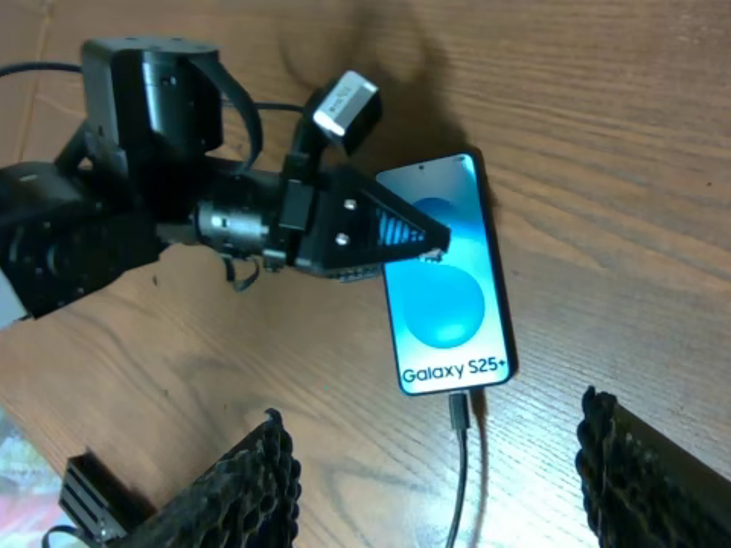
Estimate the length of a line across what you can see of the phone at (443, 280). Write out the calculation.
Physical size ≈ 15.8 cm
Opposite edges: (427, 161), (459, 389)
Apparent size = √((459 - 427)² + (389 - 161)²) = 230 px
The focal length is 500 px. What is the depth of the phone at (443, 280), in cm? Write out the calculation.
Distance = focal length · physical size / apparent size = 500 · 15.8 / 230 = 34.3 cm
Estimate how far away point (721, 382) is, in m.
0.260
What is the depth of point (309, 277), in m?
0.420
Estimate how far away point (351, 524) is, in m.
0.382
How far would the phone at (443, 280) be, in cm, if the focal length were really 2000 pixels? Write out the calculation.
Distance = focal length · physical size / apparent size = 2000 · 15.8 / 230 = 137.4 cm
